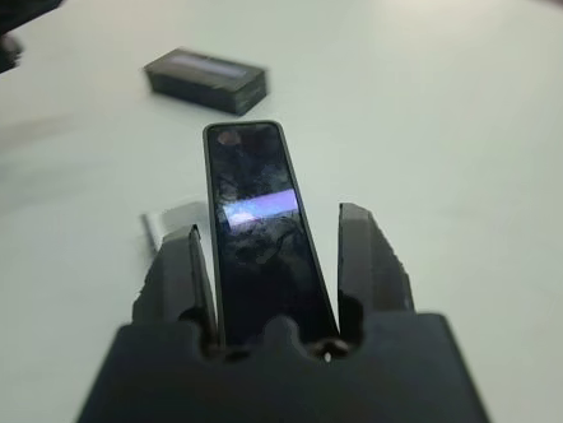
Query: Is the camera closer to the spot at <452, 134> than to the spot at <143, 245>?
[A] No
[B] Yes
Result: [A] No
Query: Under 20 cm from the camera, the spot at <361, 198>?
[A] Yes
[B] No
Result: [B] No
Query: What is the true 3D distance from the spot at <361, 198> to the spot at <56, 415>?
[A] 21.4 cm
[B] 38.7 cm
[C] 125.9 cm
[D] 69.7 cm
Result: [A] 21.4 cm
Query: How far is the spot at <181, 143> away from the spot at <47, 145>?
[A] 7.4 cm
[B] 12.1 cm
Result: [B] 12.1 cm
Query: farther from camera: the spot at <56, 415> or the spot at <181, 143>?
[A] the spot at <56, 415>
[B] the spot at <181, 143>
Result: [B] the spot at <181, 143>
